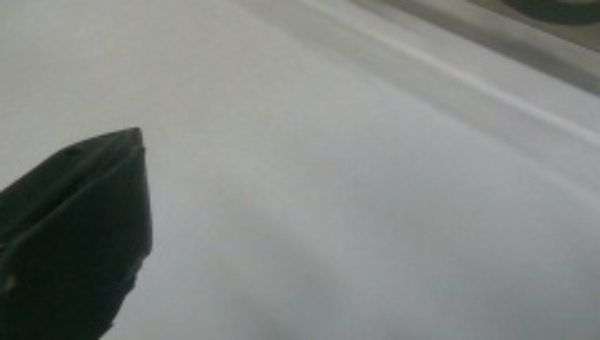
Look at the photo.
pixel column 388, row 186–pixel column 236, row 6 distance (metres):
0.116
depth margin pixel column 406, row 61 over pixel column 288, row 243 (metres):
0.035
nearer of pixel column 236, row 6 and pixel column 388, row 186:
pixel column 388, row 186
